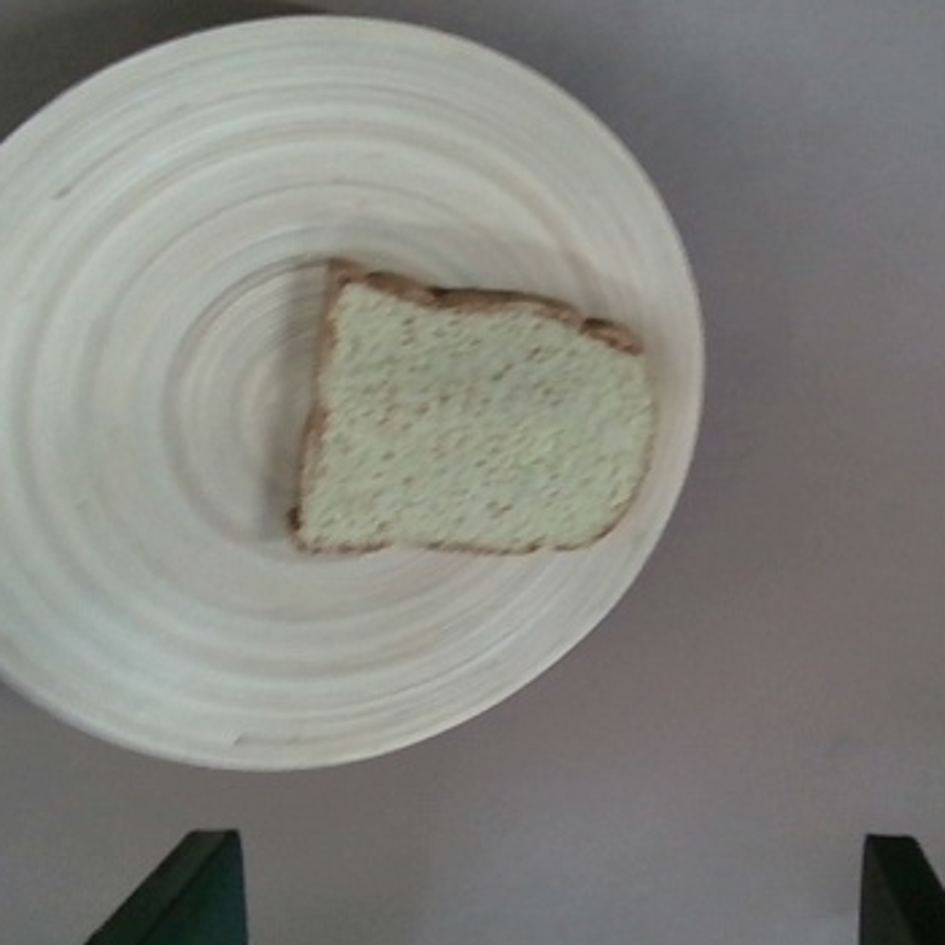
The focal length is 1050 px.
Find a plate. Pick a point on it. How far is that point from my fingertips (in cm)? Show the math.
Where the fingertips would meet: at (553, 896), depth ~ 16.4 cm
Plate: at (71, 382), depth ~ 36.3 cm
Forward = object depth - fingertip depth = 36.3 - 16.4 = 19.9 cm
Right of the fingertips ~ -18.1 cm
Down from the fingertips ~ -10.4 cm
Distance = sqrt(forward**2 + right**2 + down**2) = sqrt(19.9**2 + (-18.1)**2 + (-10.4)**2) = 28.8 cm
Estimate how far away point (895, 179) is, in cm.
51.0
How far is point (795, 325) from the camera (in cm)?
52.5
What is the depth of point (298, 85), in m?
0.343
